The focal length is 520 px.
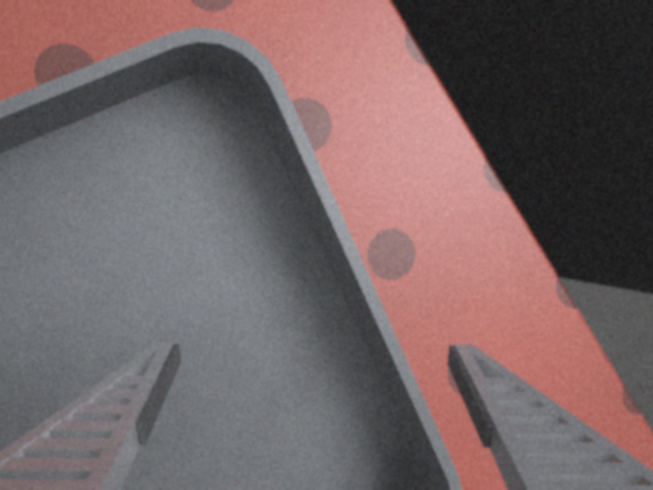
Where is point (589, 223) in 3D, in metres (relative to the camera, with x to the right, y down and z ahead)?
(0.391, -0.031, 0.792)

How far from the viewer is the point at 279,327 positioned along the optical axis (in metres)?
0.184

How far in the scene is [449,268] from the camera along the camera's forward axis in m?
0.202

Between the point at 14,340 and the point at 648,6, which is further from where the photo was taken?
the point at 648,6

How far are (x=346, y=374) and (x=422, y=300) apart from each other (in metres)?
0.041

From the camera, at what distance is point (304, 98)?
0.185m

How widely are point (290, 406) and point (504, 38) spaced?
656mm

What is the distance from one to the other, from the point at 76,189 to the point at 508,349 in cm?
17.0

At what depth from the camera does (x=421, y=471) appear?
190 millimetres

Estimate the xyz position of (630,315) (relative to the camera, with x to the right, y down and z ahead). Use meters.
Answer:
(0.607, 0.140, 1.069)

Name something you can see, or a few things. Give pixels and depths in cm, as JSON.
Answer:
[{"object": "tray", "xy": [127, 260], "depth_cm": 17.1}]

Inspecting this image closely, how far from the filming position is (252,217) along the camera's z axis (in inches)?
7.08

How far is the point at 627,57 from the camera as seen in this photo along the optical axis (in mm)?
562

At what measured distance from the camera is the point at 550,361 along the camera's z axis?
8.48 inches

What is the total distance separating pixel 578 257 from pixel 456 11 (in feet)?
1.441

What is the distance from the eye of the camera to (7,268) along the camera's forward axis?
0.162m
